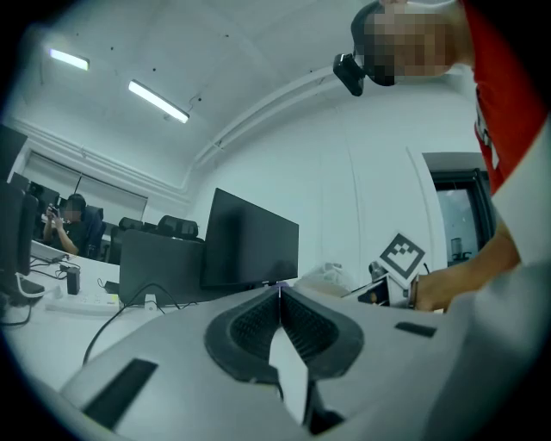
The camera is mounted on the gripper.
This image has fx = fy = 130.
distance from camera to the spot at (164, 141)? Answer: Looks like 216.7 cm.
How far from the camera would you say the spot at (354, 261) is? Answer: 81.6 cm or so.
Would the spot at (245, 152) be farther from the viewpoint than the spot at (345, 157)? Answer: yes
